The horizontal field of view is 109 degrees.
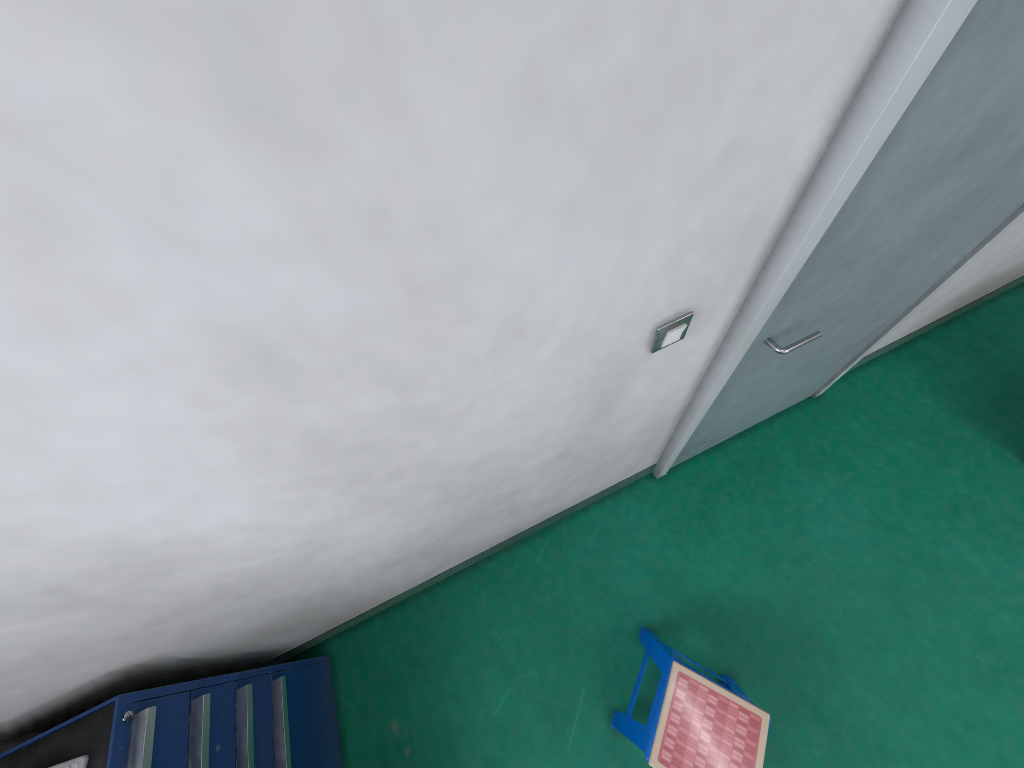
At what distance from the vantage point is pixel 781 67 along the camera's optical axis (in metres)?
0.417

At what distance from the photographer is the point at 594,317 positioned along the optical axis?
637mm

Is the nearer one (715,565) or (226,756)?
(226,756)

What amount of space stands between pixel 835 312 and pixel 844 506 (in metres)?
1.113

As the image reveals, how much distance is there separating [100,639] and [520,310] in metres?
1.144

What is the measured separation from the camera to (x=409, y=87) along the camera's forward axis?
293 millimetres

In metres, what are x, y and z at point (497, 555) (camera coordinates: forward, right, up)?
(1.763, -0.070, -0.825)

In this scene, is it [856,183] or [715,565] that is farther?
[715,565]

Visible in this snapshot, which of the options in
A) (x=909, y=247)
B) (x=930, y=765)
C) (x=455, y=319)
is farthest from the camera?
(x=930, y=765)

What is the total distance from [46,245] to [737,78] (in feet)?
2.152

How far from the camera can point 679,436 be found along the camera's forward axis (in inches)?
55.33

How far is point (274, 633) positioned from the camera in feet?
4.251

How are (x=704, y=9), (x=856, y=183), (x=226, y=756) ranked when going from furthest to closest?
(x=226, y=756) → (x=856, y=183) → (x=704, y=9)

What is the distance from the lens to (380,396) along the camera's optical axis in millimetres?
564

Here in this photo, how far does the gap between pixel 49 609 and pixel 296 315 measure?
76.1 centimetres

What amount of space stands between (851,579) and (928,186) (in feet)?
5.083

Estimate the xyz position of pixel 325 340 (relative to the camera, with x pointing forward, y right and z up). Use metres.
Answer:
(0.444, -0.226, 0.053)

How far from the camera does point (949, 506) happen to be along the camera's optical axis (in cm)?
158.8

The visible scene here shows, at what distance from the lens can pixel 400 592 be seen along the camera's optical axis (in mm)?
1613

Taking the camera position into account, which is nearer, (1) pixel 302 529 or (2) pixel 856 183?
(2) pixel 856 183

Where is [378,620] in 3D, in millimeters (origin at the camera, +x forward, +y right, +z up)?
(1697, -618, -1095)

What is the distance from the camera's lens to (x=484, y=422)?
760 mm

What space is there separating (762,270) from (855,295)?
1.705 ft
